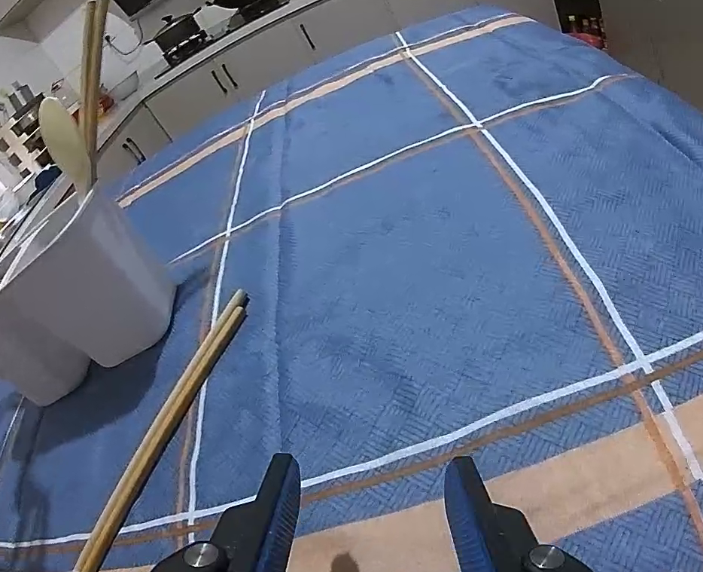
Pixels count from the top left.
> Does the blue cloth at (528, 247) appear deeper in the image than the spot at (0, 392)?
Nope.
> distance camera the spot at (351, 12)
Roughly is fine.
That's 181 cm.
> Range to the pale spoon at (66, 139)? Roughly is fine.
It's about 22 cm away.
> Quick one: the spot at (235, 466) or the spot at (526, 47), which is farther out from the camera?
The spot at (526, 47) lies farther out.
> Depth comparison between the spot at (515, 413) and the spot at (10, 168): which is farther?
It would be the spot at (10, 168).
> Give me the depth of the spot at (103, 429). Roughly is fine.
It's 24 cm away.
> If I drew a straight line from the blue cloth at (528, 247) to the spot at (351, 12), how long would it be? Roughly is fine.
Best guess: 202 cm.
